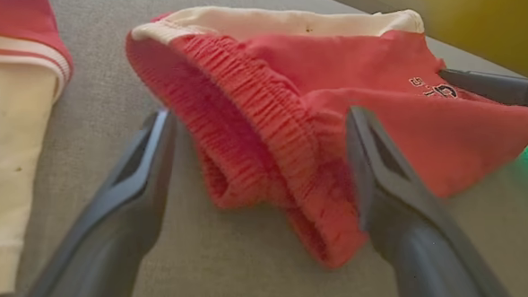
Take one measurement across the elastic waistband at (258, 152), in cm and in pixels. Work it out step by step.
Physical span ≈ 11.4 cm
Opposite edges: (187, 35), (326, 265)
Apparent span = √((326 − 187)² + (265 − 35)²) = 269 px
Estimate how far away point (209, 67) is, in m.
0.17
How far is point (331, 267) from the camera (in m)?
0.19
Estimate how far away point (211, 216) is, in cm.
18.4
